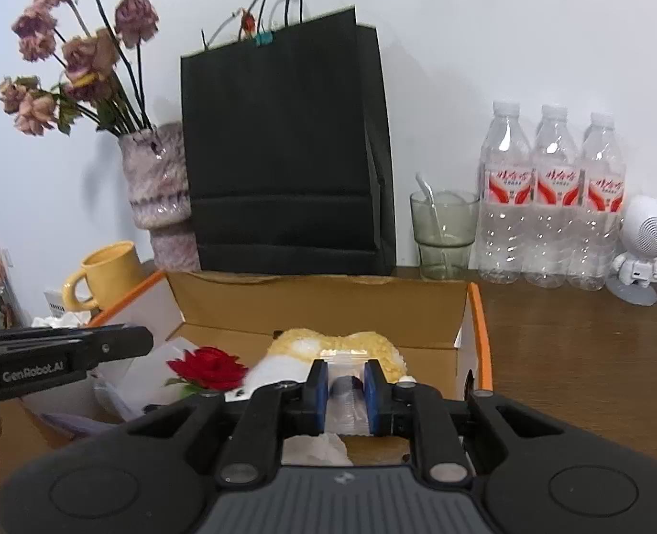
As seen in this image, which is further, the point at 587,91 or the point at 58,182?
the point at 58,182

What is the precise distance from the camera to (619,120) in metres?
0.315

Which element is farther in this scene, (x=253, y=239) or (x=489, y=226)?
(x=253, y=239)

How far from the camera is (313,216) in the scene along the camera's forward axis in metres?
0.401

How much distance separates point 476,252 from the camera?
41.6cm

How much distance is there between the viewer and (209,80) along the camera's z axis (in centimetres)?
38.5

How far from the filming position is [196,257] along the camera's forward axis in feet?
1.759

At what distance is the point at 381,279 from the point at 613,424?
23.9 centimetres

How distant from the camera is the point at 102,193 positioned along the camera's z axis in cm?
68.4

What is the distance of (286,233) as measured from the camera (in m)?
0.425

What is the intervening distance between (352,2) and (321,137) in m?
0.221

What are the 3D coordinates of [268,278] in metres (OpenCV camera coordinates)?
(-0.058, 0.010, 0.336)

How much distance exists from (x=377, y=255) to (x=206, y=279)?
0.188 m

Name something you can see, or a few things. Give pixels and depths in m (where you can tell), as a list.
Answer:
- clear plastic bag (345, 401)
- red rose (211, 366): 0.212 m

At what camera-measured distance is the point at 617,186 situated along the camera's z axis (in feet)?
1.018

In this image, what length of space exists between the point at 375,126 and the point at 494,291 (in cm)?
24.2

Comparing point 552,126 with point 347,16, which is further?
point 552,126

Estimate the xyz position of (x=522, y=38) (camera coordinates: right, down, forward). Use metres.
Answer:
(0.235, -0.289, 0.326)
